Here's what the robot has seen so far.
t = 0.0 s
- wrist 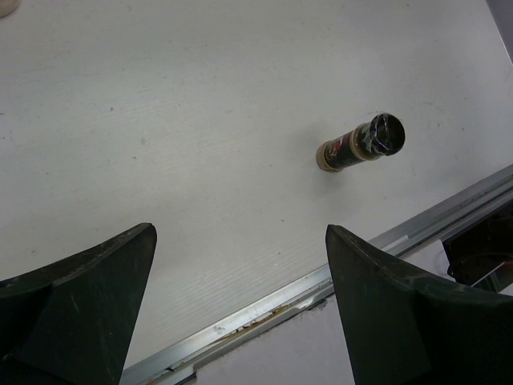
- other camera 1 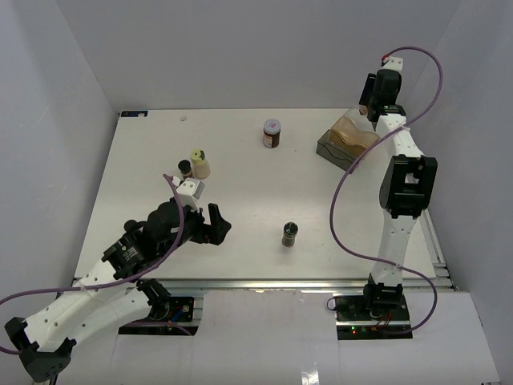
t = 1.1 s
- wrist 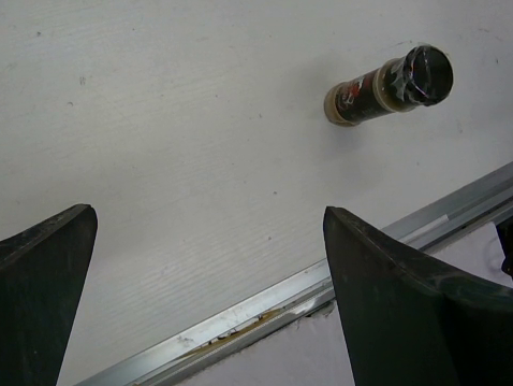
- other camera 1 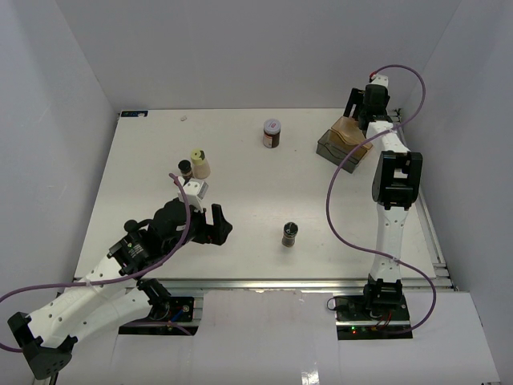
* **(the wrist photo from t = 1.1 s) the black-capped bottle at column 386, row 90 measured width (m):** 0.035
